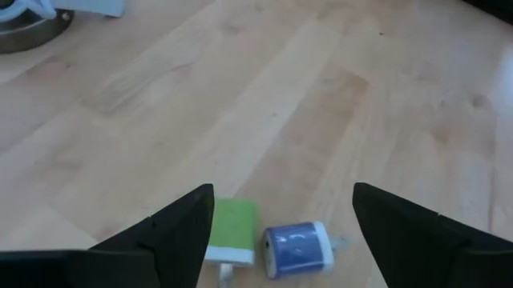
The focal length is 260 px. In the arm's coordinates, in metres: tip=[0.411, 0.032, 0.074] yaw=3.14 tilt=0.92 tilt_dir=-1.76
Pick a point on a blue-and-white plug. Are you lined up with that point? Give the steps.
Blue-and-white plug: at (298, 248)
Where the gripper would land, going straight down: (257, 221)
Gap right in the picture ~ 0.023 m
Gap up in the picture ~ -0.015 m
Picture right, in the arm's axes = (cos(yaw), sin(yaw)) = (cos(3.14), sin(3.14)) = (-1.000, 0.002)
Picture up, in the arm's axes = (-sin(yaw), cos(yaw)) = (-0.002, -1.000)
Move = gap right * picture right + gap up * picture up = 0.023 * (-1.000, 0.002) + (-0.015) * (-0.002, -1.000) = (-0.023, 0.015) m
Target = tip + move = (0.411, 0.032) + (-0.023, 0.015) = (0.388, 0.047) m
Length of the move = sqrt((-0.023)**2 + 0.015**2) = 0.027 m
Lined up (within 0.02 m)? 0.027 >= 0.02, so no
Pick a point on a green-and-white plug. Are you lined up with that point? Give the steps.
Green-and-white plug: at (232, 232)
Where the gripper would land, going straight down: (257, 221)
Gap right in the picture ~ -0.014 m
Gap up in the picture ~ -0.008 m
Picture right, in the arm's axes = (cos(yaw), sin(yaw)) = (cos(3.14), sin(3.14)) = (-1.000, 0.002)
Picture up, in the arm's axes = (-sin(yaw), cos(yaw)) = (-0.002, -1.000)
Move = gap right * picture right + gap up * picture up = -0.014 * (-1.000, 0.002) + (-0.008) * (-0.002, -1.000) = (0.014, 0.008) m
Target = tip + move = (0.411, 0.032) + (0.014, 0.008) = (0.425, 0.040) m
Length of the move = sqrt(0.014**2 + 0.008**2) = 0.016 m
Lined up (within 0.02 m)? 0.016 < 0.02, so yes
